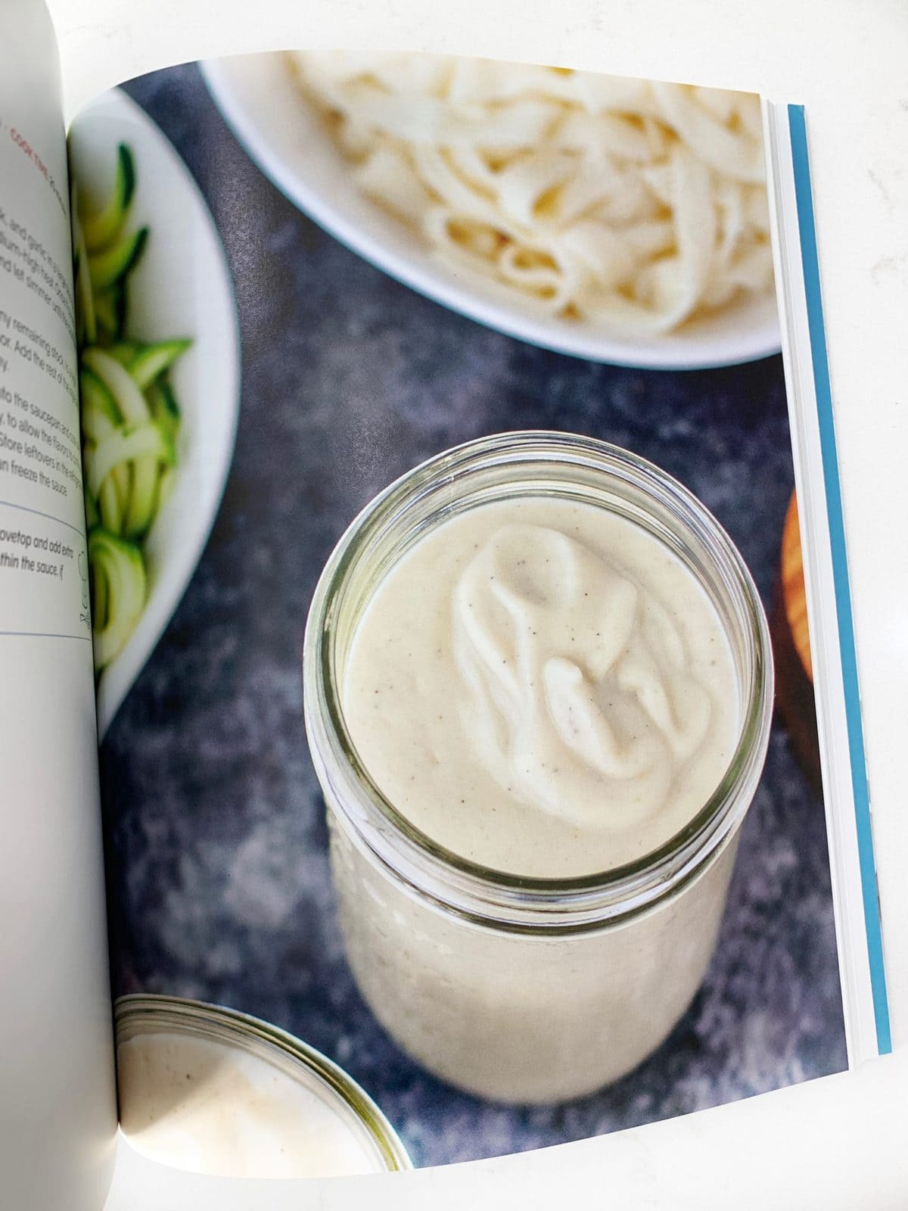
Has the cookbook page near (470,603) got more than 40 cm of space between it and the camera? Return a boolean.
False
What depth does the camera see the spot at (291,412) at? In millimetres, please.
Roughly 258 mm.
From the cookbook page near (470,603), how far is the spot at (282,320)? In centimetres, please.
Somewhere around 7.6 cm.
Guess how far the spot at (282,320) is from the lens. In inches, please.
Maybe 10.2 in.
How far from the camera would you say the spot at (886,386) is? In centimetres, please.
It's roughly 28.6 cm from the lens.
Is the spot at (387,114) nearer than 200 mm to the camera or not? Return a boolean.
False
